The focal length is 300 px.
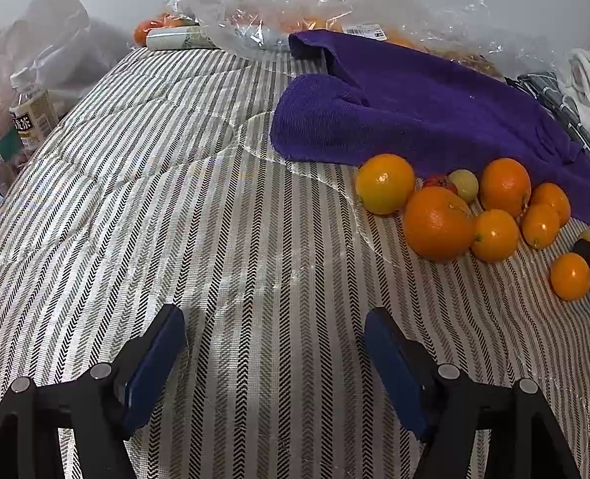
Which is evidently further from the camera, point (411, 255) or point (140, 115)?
point (140, 115)

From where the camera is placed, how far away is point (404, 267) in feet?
0.476

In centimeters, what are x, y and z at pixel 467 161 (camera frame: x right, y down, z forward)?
(11.7, -5.1, 17.6)

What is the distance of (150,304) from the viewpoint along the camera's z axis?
0.117 metres

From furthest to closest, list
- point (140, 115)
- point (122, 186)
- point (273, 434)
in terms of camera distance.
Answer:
1. point (140, 115)
2. point (122, 186)
3. point (273, 434)

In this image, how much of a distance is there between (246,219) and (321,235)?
0.039 m

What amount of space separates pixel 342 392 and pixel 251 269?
0.217 ft

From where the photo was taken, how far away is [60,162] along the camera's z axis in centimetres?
16.5

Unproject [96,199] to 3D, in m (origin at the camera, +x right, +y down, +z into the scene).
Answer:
(-0.116, -0.023, 0.149)

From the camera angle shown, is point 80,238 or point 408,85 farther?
point 408,85

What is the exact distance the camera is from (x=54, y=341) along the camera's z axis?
96 mm

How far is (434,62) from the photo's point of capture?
0.295m

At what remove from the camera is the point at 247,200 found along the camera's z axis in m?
0.160

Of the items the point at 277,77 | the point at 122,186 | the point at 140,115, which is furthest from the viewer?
the point at 277,77

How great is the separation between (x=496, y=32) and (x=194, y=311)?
20.96 inches

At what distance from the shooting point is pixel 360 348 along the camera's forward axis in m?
0.117

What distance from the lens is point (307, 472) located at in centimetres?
8.5

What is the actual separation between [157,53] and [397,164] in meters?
0.332

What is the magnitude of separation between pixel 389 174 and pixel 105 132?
0.204 m

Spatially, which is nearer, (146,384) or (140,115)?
(146,384)

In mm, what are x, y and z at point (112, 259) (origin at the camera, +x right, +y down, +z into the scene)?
(-88, 10, 127)

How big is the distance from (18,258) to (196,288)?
0.111 m

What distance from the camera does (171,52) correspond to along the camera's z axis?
0.302 metres
